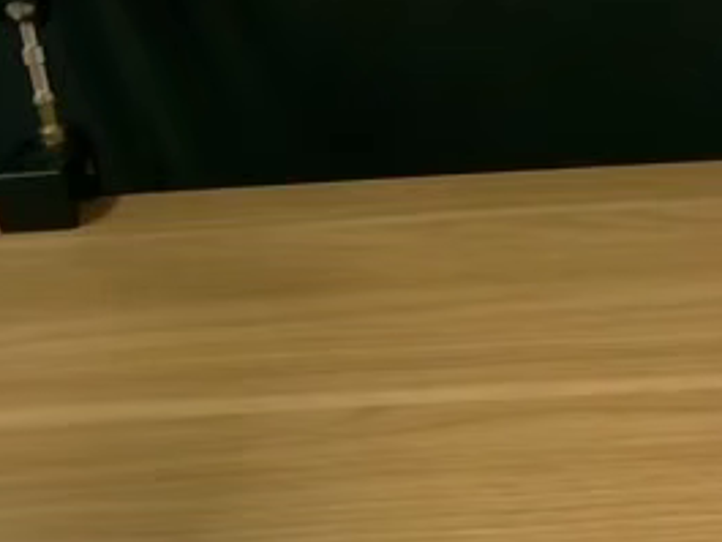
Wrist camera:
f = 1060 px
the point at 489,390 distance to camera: 41.8 centimeters.
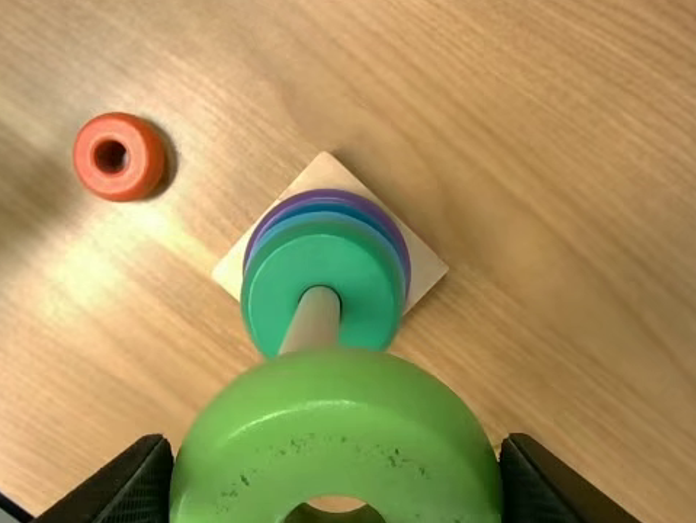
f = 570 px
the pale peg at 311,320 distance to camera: 16.2 centimeters.
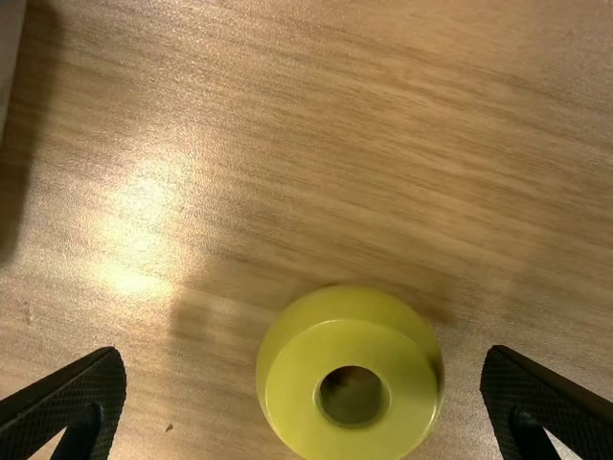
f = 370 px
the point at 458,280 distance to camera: 10.4 centimeters.
